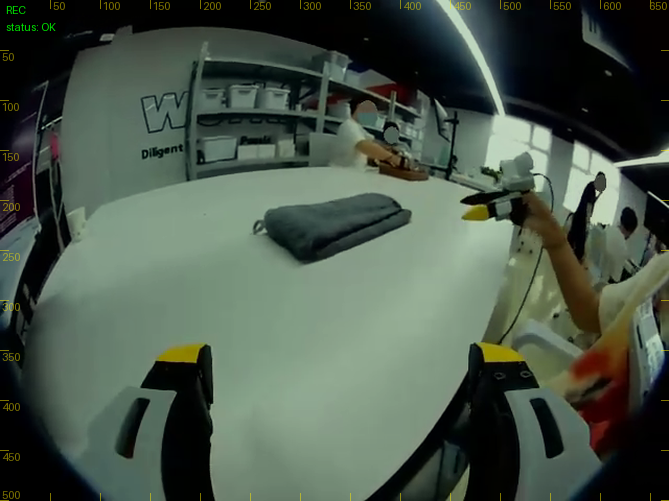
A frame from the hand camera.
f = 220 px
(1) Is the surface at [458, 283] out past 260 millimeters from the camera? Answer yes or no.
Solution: Yes
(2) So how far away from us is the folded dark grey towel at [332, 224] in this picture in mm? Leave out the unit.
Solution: 391
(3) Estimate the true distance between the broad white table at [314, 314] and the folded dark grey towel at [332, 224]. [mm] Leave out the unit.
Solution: 188
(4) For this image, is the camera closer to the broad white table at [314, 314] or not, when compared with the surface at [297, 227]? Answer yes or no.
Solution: Yes
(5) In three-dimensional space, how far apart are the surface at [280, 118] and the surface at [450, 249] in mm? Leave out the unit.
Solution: 3012
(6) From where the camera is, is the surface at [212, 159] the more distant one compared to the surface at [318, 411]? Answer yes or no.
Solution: Yes
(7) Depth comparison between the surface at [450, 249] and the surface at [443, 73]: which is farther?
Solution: surface at [443, 73]
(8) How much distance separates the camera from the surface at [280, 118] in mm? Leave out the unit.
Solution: 2603
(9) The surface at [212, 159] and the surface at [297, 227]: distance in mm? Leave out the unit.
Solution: 2208
